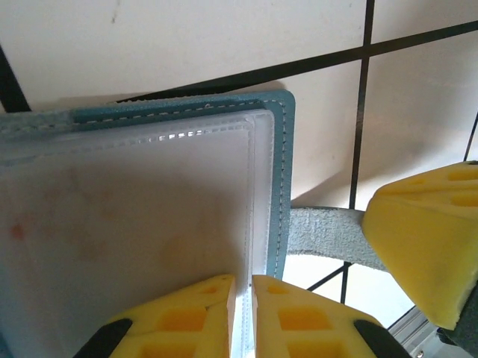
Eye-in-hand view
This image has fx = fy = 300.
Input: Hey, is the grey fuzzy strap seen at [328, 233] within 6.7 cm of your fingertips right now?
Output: Yes
